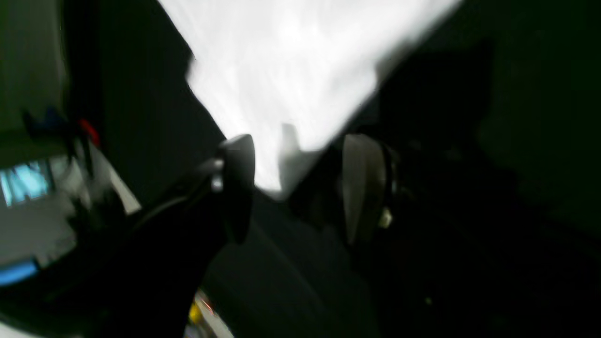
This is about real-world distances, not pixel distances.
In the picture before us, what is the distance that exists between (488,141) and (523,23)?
0.039 meters

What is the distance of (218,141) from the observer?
0.213 m

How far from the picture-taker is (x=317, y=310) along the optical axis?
0.651ft

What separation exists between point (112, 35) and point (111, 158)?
0.816ft

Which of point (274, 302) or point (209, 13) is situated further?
point (274, 302)

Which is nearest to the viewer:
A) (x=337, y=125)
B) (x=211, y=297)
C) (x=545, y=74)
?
(x=545, y=74)

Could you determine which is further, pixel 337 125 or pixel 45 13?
pixel 45 13

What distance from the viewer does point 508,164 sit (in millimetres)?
95

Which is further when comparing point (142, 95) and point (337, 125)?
point (142, 95)

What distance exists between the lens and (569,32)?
7.5 centimetres

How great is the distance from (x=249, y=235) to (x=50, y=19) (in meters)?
0.572

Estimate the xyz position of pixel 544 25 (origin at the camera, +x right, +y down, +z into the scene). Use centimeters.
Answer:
(7.5, -4.6, 7.8)

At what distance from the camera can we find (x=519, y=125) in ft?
0.294

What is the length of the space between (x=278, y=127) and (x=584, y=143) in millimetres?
135

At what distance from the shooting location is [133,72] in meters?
0.288

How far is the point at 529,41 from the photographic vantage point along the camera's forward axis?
8.1cm

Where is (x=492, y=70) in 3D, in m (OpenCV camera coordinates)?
(0.066, -0.036, 0.089)

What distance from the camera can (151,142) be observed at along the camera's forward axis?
1.026 ft

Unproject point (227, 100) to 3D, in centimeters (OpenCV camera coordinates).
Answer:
(-5.7, -5.2, 18.7)

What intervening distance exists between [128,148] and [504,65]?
0.442 metres

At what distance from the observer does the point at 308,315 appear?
0.210m

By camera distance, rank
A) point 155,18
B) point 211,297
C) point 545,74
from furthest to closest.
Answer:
point 211,297
point 155,18
point 545,74
